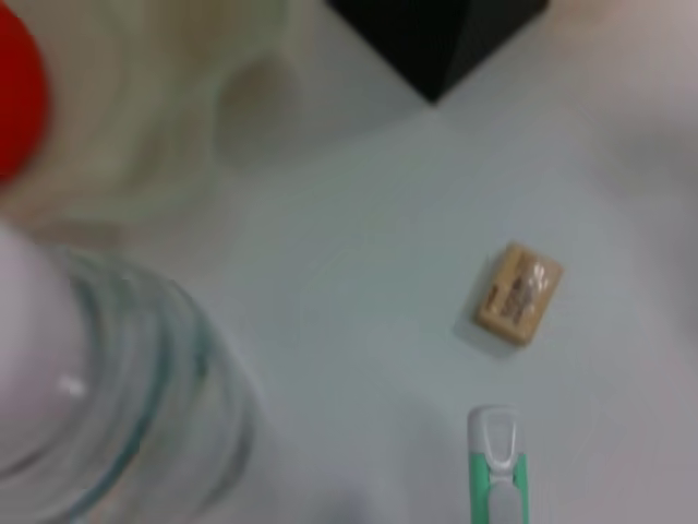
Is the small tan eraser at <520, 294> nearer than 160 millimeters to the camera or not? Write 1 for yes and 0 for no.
0
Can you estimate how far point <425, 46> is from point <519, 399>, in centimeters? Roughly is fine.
~14 centimeters
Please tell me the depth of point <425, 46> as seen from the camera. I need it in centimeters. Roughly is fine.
25 centimeters or so.
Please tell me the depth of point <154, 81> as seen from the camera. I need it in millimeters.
It's 272 millimeters away.
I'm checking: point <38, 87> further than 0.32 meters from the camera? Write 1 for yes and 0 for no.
0
